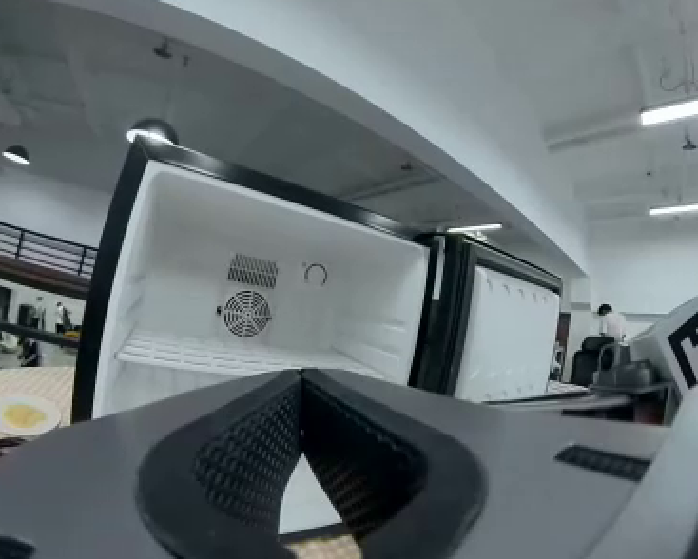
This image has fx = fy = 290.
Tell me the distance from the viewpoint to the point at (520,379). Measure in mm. 496 millimeters
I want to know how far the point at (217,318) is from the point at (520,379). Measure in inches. 21.1 inches
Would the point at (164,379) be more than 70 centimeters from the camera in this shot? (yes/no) No
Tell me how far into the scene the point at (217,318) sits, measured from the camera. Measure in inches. 17.0 inches
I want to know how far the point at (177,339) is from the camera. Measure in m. 0.373 meters
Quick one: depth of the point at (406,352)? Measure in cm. 40.2 centimeters
